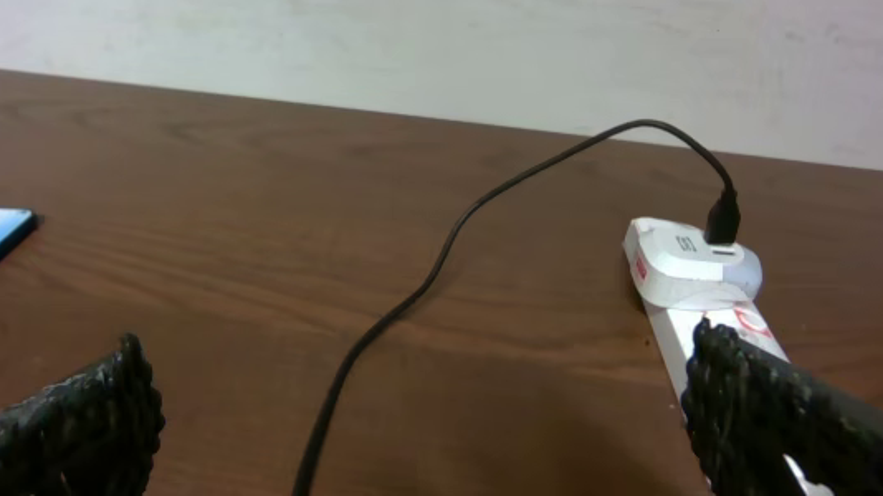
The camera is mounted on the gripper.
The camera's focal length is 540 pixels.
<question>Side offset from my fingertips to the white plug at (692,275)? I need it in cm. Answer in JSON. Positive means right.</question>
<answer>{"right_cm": 16.3}</answer>
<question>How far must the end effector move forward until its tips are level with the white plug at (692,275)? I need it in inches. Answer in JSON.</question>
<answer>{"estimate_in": 7.6}</answer>
